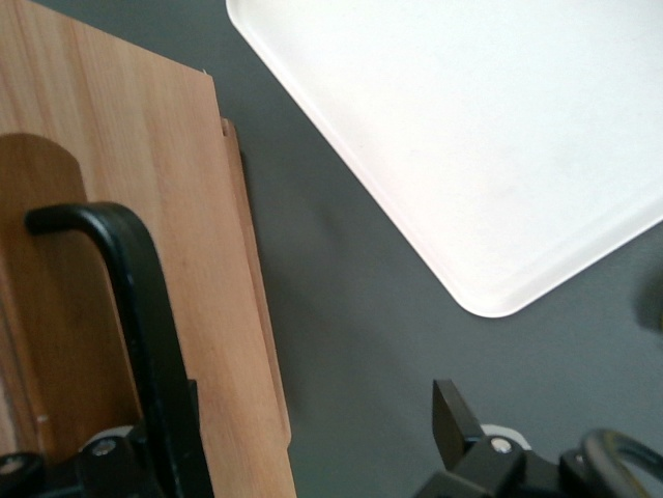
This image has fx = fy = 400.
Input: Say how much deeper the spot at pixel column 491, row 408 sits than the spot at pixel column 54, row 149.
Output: 0.222 metres
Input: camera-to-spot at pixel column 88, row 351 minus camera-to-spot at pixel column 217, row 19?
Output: -0.244 metres
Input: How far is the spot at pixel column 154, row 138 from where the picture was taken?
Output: 0.178 metres
